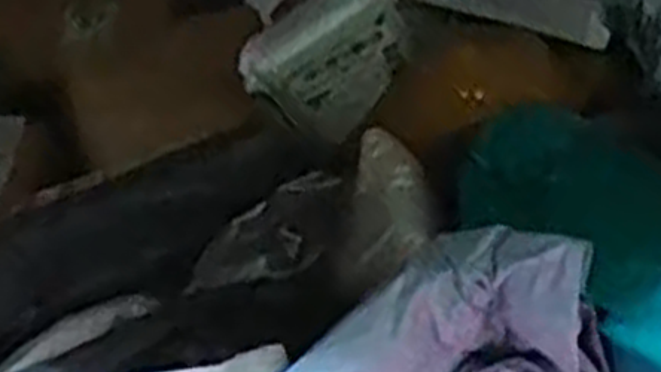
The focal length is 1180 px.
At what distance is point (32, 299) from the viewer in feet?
2.103

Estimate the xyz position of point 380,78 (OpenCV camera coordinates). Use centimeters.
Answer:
(3.1, -6.8, 74.5)

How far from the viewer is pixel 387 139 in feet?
2.314

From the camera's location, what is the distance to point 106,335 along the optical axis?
597 mm

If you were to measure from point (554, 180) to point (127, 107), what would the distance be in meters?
0.274

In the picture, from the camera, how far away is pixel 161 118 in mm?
739

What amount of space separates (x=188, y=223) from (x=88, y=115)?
11.8 centimetres

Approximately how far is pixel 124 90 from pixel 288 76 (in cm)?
10.6

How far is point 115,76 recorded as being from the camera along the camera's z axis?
728 mm

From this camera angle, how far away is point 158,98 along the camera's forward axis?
739mm

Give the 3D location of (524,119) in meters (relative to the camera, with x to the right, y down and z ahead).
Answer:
(0.098, -0.033, 0.595)

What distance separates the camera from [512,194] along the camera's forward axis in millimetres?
602

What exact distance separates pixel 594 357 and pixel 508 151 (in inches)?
4.72

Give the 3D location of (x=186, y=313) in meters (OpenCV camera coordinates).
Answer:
(-0.073, 0.065, 0.594)

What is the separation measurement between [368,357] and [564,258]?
10.6cm

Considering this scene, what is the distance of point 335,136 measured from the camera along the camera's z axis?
29.42 inches

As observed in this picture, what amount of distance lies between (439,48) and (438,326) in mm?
251

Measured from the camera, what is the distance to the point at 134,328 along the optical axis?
1.954 ft
